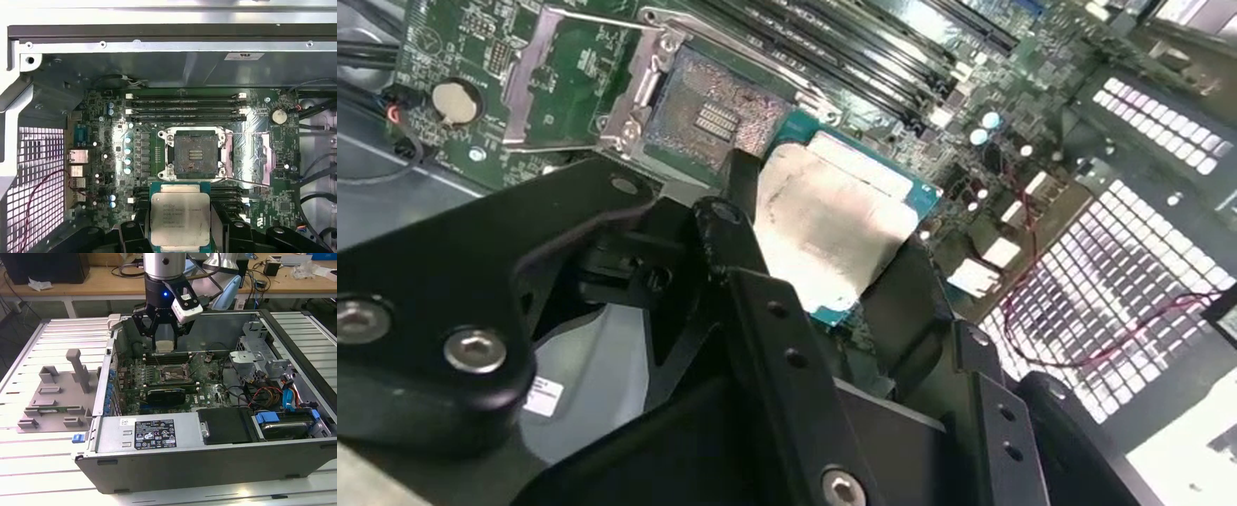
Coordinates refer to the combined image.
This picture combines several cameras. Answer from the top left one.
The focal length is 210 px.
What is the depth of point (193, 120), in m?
0.287
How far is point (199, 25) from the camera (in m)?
0.139
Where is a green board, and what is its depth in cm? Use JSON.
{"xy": [105, 158], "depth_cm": 28.7}
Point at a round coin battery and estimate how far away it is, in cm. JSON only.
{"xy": [278, 116], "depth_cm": 28.1}
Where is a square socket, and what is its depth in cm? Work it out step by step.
Location: (194, 155)
Endpoints: (165, 154), (231, 154)
Size in the image = 231 - 165 = 66 px
Actual size ≈ 8.9 cm
Depth = focal length · actual size / size in the image = 210 · 8.9 / 66 = 28.3 cm
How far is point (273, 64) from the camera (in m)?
0.197
